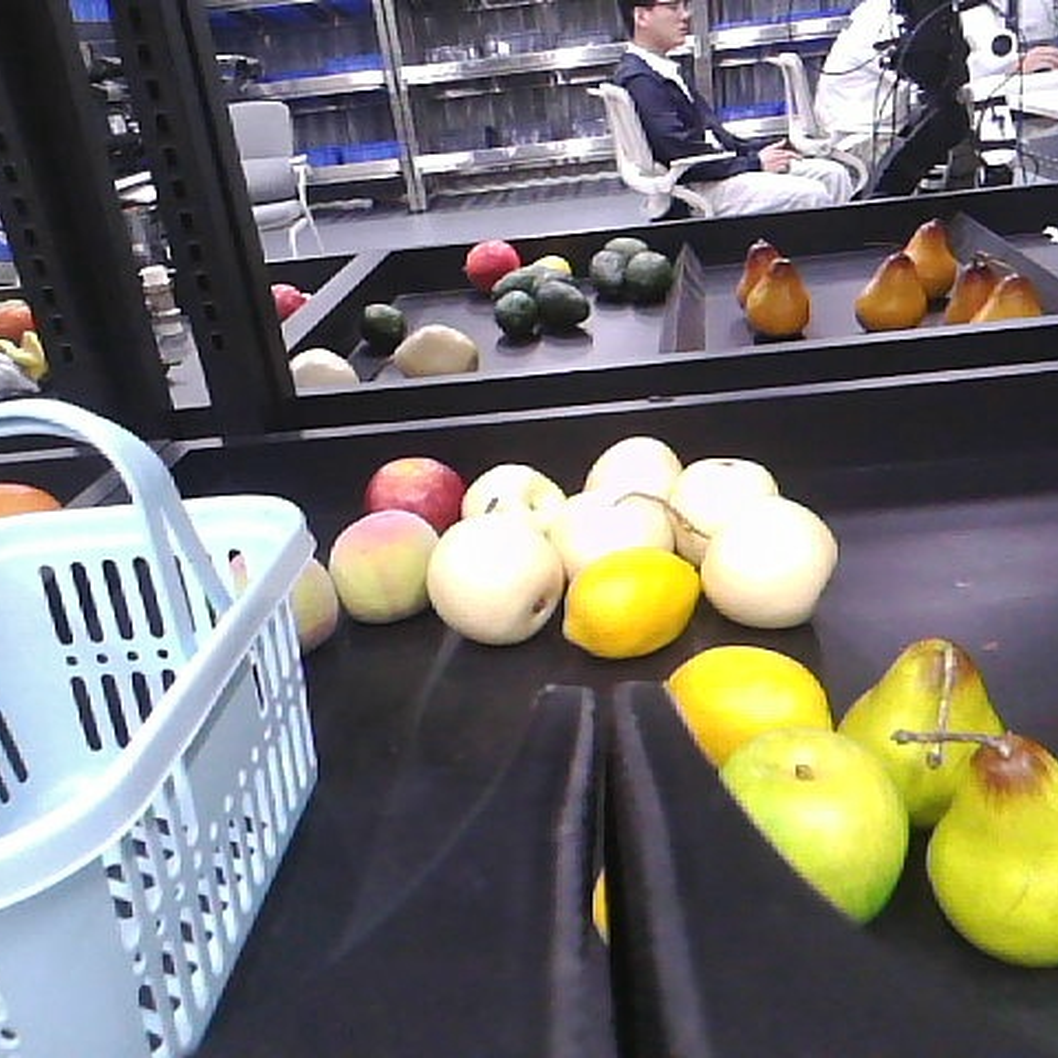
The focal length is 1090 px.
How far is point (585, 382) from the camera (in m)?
0.984
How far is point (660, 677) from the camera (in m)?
0.637
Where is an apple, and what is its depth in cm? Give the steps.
Position in the image: (823, 799)
Edges: (757, 737), (898, 877)
Span in the image = sqrt((898 - 757)**2 + (877 - 737)**2) = 199 px
Actual span ~ 7.7 cm
Distance = focal length * actual span / span in the image = 1090 * 7.7 / 199 = 42.2 cm
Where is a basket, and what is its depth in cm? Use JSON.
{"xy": [170, 739], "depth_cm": 37.1}
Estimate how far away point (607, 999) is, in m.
0.284
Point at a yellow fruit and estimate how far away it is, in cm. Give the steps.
Position in the image: (631, 600)
Edges: (565, 602), (695, 602)
Span in the image = 695 - 565 = 130 px
Actual span ~ 7.9 cm
Distance = focal length * actual span / span in the image = 1090 * 7.9 / 130 = 66.2 cm
